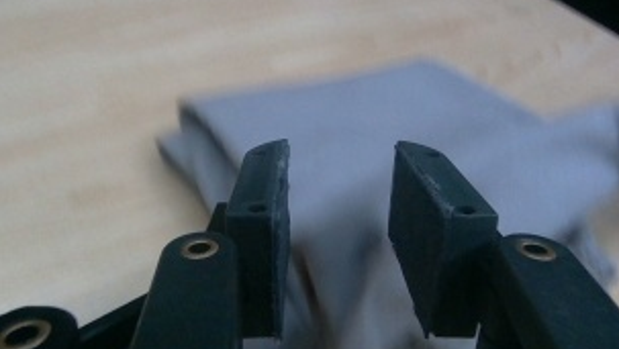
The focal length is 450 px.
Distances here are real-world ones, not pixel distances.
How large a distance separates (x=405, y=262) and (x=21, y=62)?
254 mm

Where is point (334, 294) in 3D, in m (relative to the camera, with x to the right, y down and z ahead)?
(0.008, 0.037, 0.138)

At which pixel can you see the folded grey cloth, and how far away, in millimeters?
[438, 135], 241 millimeters

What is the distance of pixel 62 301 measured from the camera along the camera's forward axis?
6.50 inches

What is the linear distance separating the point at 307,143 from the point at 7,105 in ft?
0.517

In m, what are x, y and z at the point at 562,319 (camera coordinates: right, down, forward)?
(0.032, 0.018, 0.057)

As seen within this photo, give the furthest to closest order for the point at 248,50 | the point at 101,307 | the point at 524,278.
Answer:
1. the point at 248,50
2. the point at 101,307
3. the point at 524,278

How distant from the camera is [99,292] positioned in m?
0.170

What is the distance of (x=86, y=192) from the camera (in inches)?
7.84

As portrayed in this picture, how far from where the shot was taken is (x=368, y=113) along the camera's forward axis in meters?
0.245

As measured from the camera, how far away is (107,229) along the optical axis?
189 millimetres

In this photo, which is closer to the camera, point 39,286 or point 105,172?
point 39,286

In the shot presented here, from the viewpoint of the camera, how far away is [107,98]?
24.3 cm

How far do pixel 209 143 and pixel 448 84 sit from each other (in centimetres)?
16.7

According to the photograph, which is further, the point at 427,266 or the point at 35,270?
the point at 35,270

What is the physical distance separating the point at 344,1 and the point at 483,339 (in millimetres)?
361

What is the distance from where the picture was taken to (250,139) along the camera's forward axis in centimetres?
19.8

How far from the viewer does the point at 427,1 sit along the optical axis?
1.397ft
